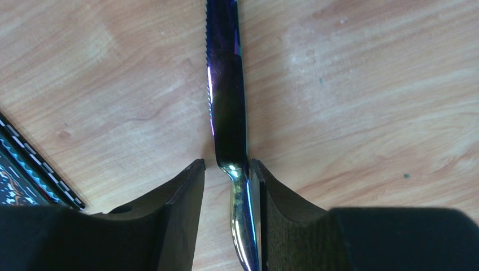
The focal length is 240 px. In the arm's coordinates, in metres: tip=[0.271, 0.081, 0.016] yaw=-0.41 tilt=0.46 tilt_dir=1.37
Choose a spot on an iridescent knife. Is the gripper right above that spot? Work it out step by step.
Iridescent knife: pixel (223, 47)
Where the gripper would land: (227, 165)
Gap right in the image ≈ -0.001 m
Gap up in the image ≈ 0.068 m
Image right, in the arm's axes = (cos(yaw), sin(yaw)) = (cos(-0.41), sin(-0.41)) = (0.917, -0.399)
Image up, in the arm's axes = (-sin(yaw), cos(yaw)) = (0.399, 0.917)
Move = gap right × image right + gap up × image up = -0.001 × (0.917, -0.399) + 0.068 × (0.399, 0.917) = (0.026, 0.063) m
New position = tip + move = (0.271, 0.081) + (0.026, 0.063) = (0.297, 0.144) m
Distance to move = √(0.026² + 0.063²) = 0.068 m
Lined up (within 0.02 m)? 0.068 ≥ 0.02, so no
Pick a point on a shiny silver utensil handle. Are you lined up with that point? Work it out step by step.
Shiny silver utensil handle: pixel (245, 188)
Where the gripper would land: (227, 165)
Gap right in the image ≈ 0.011 m
Gap up in the image ≈ -0.016 m
Image right, in the arm's axes = (cos(yaw), sin(yaw)) = (cos(-0.41), sin(-0.41)) = (0.917, -0.399)
Image up, in the arm's axes = (-sin(yaw), cos(yaw)) = (0.399, 0.917)
Move = gap right × image right + gap up × image up = 0.011 × (0.917, -0.399) + (-0.016) × (0.399, 0.917) = (0.004, -0.019) m
New position = tip + move = (0.271, 0.081) + (0.004, -0.019) = (0.275, 0.062) m
Distance to move = √(0.004² + (-0.019)²) = 0.019 m
Lined up (within 0.02 m)? 0.019 < 0.02, so yes
